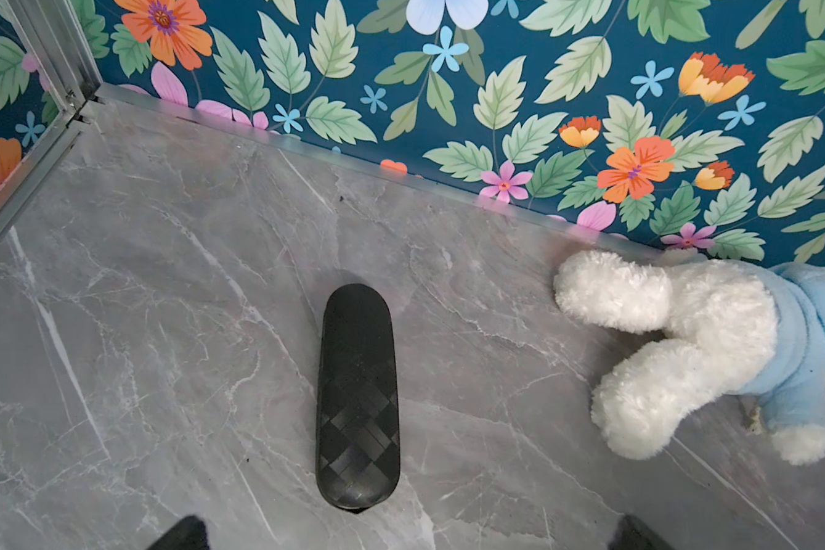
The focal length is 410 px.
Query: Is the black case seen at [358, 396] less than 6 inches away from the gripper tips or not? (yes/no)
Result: no
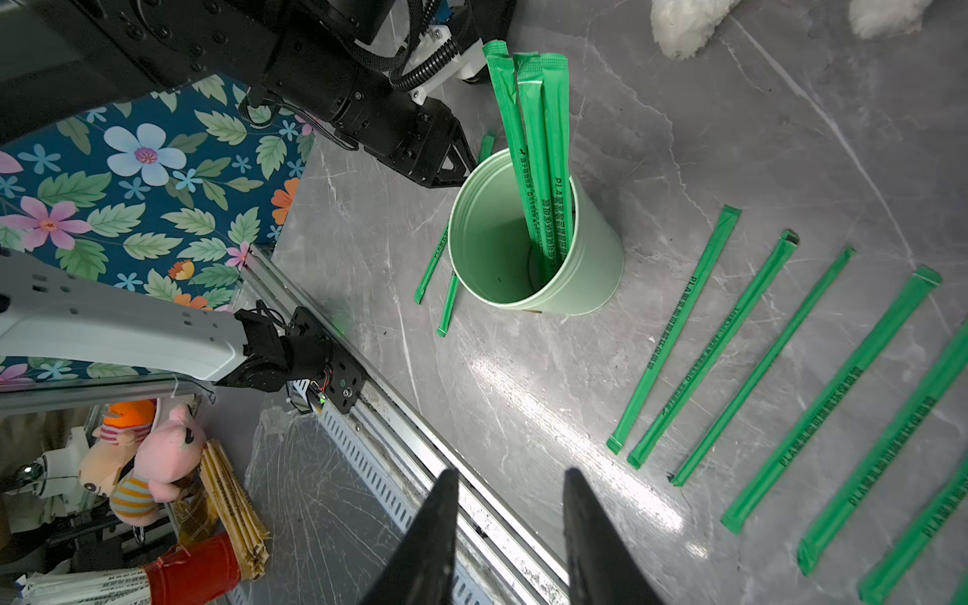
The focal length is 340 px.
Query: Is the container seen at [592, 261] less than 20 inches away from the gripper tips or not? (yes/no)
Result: yes
